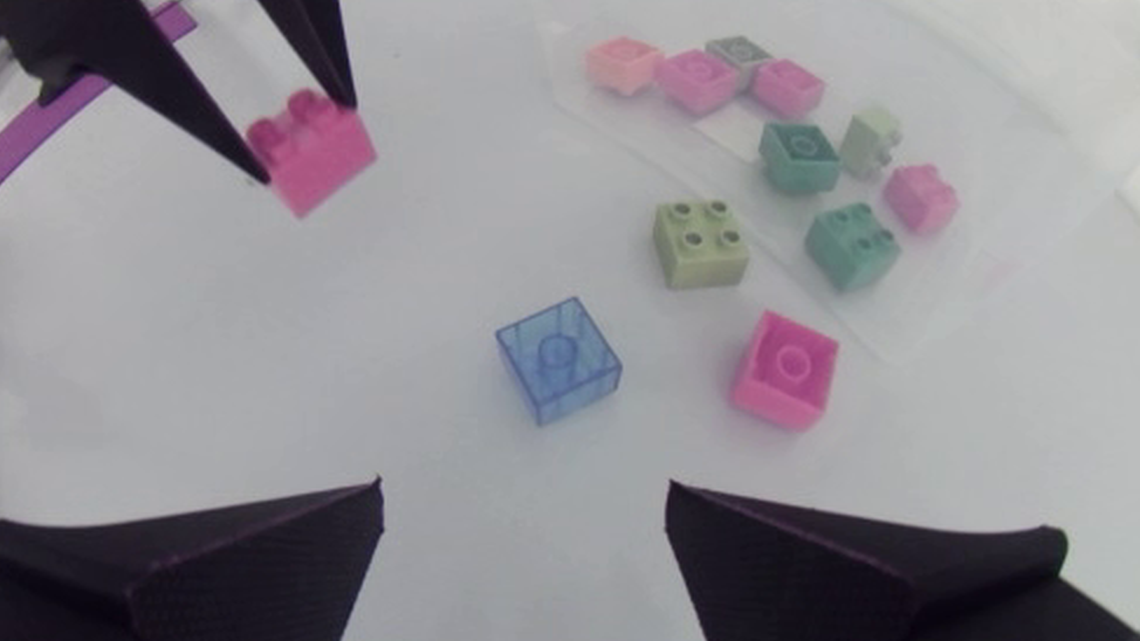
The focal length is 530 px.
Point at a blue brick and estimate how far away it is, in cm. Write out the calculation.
Position in the image: (565, 363)
Edge pixels: (518, 379), (602, 337)
Size in the image = sqrt((602 - 518)**2 + (379 - 337)**2) = 94 px
Physical size ~ 3.1 cm
Distance from the camera = focal length * physical size / size in the image = 530 * 3.1 / 94 = 17.5 cm
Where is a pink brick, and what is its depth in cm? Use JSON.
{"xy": [310, 143], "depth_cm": 13.3}
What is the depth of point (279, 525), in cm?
6.7
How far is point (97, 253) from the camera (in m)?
0.251
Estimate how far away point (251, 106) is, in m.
0.305
